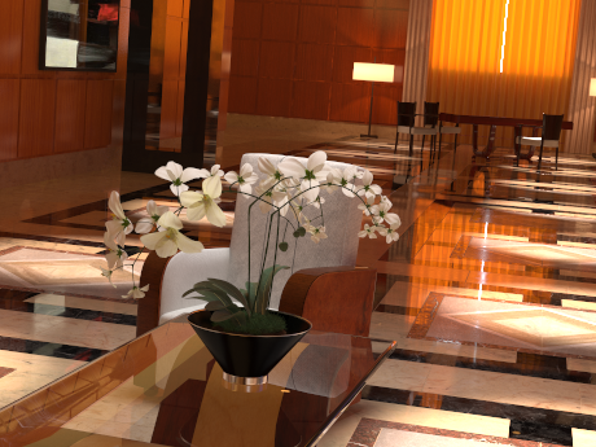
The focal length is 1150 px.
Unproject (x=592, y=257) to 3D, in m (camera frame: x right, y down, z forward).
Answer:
(2.32, 0.26, 9.18)

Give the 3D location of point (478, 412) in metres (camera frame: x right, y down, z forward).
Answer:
(0.72, 0.76, 4.66)

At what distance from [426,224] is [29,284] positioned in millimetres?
4776

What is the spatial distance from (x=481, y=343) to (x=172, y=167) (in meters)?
3.13

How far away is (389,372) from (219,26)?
8568 mm

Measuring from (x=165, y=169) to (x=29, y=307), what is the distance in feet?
9.90

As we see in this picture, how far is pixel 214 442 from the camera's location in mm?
2540

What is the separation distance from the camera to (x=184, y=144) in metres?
13.0

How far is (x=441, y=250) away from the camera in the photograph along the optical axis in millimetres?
8922

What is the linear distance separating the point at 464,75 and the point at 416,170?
788 centimetres

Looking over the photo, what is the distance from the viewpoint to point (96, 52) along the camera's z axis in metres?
12.4

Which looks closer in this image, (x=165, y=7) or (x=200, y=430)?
(x=200, y=430)

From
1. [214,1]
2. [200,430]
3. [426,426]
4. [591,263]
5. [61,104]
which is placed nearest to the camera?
[200,430]

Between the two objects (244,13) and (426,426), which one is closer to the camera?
(426,426)

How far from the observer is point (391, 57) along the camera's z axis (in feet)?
78.6

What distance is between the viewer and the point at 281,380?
3.08 m

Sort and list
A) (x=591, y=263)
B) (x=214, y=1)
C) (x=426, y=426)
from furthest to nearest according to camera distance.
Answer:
(x=214, y=1), (x=591, y=263), (x=426, y=426)

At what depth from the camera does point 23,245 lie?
305 inches

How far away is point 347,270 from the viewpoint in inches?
170

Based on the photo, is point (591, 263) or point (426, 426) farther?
point (591, 263)

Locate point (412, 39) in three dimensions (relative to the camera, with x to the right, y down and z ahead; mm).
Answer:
(2350, -3784, 23662)

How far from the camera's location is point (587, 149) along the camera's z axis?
23.2m

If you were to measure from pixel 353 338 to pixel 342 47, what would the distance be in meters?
20.9
